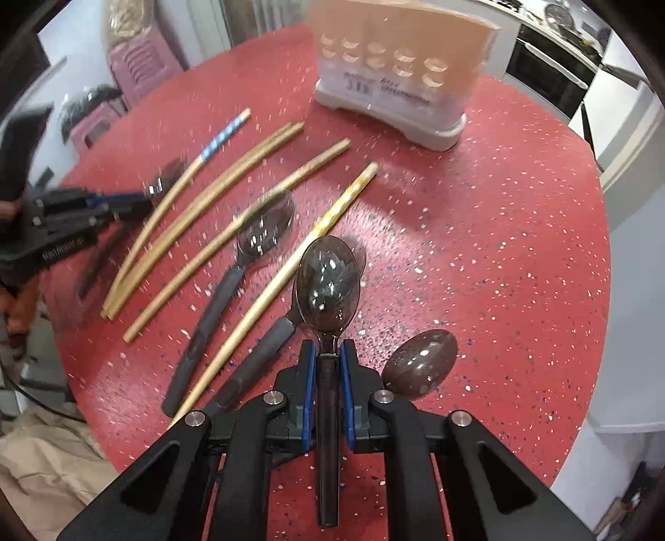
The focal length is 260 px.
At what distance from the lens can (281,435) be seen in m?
0.064

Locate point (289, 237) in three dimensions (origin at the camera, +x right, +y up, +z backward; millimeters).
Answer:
(-23, 30, -160)

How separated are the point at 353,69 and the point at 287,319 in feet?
0.630

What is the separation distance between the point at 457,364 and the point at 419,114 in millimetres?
178

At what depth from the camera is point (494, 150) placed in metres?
0.188

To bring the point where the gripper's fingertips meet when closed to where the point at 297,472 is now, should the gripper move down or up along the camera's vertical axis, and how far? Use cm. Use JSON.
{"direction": "down", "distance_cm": 6.5}

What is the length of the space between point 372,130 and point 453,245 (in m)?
0.127

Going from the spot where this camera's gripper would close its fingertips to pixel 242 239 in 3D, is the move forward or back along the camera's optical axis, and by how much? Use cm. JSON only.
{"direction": "forward", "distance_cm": 2.8}

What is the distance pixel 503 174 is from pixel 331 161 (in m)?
0.158

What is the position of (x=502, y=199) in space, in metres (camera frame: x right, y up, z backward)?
(0.145, 0.070, -0.165)

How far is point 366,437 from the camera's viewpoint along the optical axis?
65mm

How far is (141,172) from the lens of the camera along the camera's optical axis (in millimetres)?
202

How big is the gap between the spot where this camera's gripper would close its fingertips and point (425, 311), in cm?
6.1

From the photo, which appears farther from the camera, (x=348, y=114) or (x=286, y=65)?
(x=286, y=65)

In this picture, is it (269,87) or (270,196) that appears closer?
(270,196)

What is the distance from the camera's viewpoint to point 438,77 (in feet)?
0.392

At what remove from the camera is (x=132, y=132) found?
246 millimetres

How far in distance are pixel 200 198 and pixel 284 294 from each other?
109 mm

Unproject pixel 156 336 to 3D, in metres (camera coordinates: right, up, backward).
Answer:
(-0.113, -0.035, -0.142)

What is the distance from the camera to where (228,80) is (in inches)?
10.37

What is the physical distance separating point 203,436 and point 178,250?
0.474 ft

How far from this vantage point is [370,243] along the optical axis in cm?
15.6

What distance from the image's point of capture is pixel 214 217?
0.558 ft

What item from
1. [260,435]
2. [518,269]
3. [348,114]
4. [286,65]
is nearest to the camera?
[260,435]

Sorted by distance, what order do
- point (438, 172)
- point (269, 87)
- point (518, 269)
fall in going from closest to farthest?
point (518, 269) < point (438, 172) < point (269, 87)

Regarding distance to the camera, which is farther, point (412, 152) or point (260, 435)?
point (412, 152)

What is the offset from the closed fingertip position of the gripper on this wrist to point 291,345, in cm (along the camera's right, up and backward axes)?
(-2.0, 0.3, -0.8)
